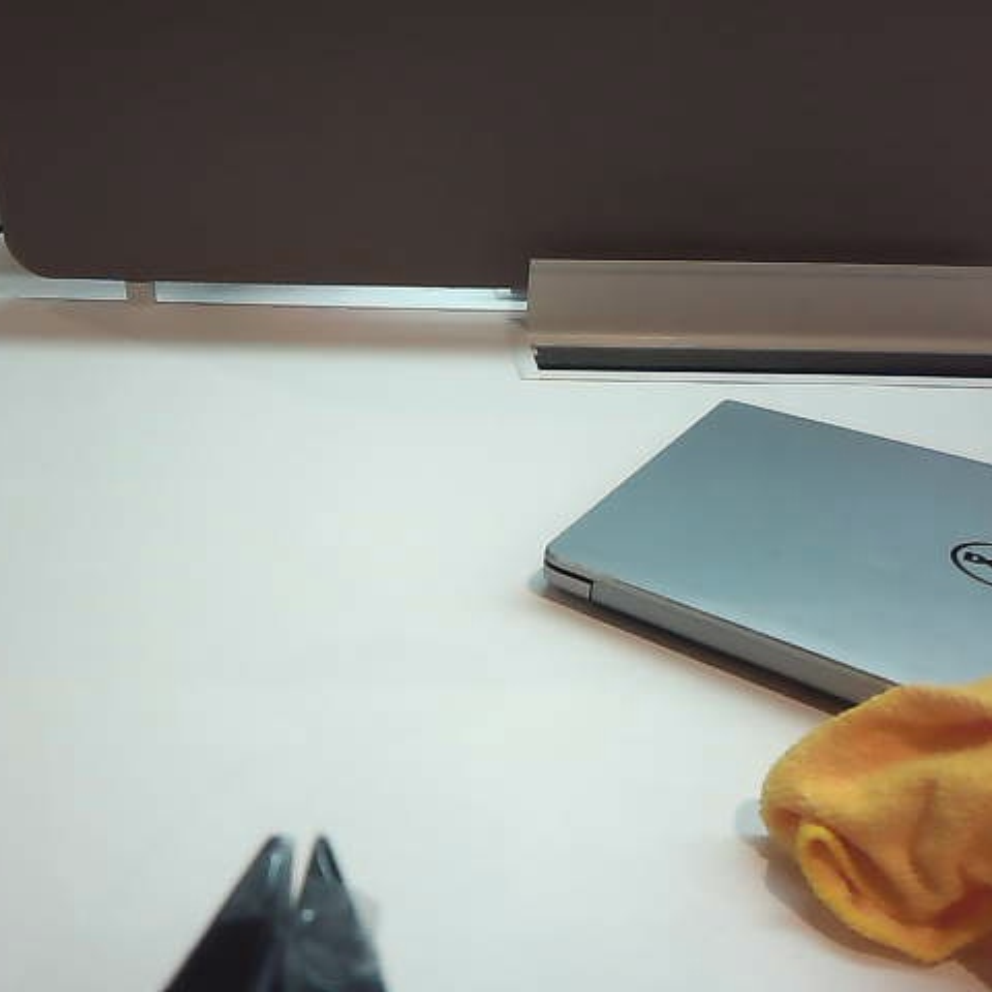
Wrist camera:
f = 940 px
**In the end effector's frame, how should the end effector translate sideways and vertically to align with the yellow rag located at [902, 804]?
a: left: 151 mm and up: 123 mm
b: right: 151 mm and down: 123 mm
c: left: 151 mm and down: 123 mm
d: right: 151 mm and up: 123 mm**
b

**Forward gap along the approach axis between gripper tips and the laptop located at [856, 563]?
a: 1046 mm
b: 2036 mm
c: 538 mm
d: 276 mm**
d

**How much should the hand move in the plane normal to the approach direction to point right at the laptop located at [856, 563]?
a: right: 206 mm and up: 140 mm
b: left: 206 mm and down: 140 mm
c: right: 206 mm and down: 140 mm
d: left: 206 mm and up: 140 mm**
c

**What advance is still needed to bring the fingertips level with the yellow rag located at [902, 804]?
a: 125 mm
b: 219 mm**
a

